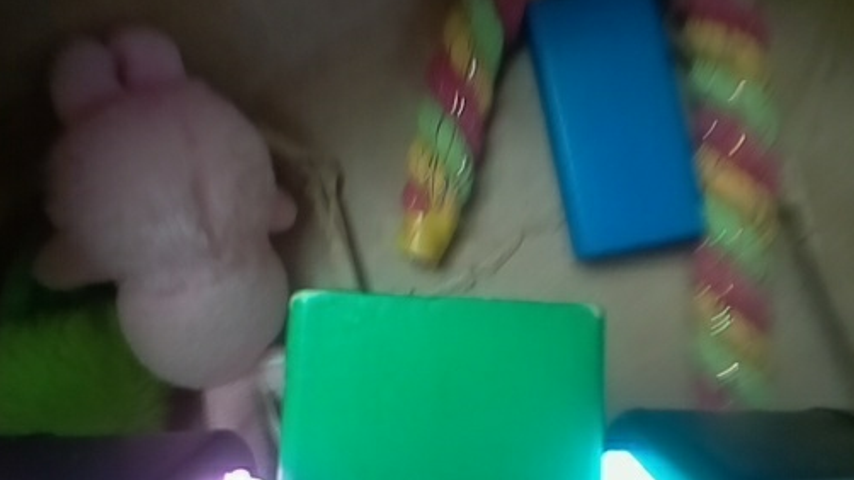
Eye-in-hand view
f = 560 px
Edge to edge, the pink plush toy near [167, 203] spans 0.05 metres.
